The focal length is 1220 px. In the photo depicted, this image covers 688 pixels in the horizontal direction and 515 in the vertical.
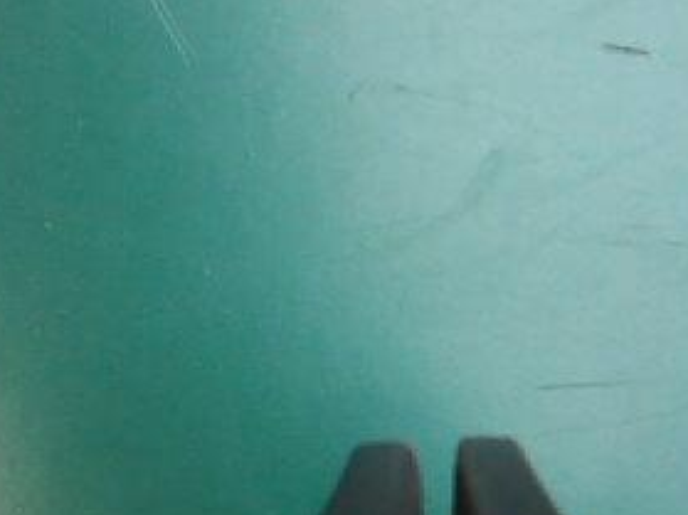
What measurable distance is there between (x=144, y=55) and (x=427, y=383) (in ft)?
0.26

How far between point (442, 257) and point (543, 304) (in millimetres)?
20

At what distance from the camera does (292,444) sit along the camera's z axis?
216 millimetres

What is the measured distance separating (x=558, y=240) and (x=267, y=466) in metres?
0.07

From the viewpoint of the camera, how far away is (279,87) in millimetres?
224

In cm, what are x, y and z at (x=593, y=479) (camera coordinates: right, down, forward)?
(4.4, 3.9, 21.5)

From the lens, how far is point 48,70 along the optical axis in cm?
22.5

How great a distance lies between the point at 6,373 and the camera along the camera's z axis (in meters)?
0.22

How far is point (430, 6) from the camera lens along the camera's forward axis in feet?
0.74

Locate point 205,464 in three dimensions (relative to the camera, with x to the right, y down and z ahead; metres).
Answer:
(-0.024, 0.036, 0.216)

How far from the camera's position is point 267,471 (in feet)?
0.71

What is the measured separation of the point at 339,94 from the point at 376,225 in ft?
0.08

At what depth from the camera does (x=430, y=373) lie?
0.22m

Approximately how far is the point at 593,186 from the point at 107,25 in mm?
94

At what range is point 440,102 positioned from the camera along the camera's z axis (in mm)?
223

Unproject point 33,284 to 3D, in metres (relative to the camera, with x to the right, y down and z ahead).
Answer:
(-0.055, 0.005, 0.221)

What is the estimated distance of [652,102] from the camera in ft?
0.73

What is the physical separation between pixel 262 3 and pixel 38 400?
0.08 m
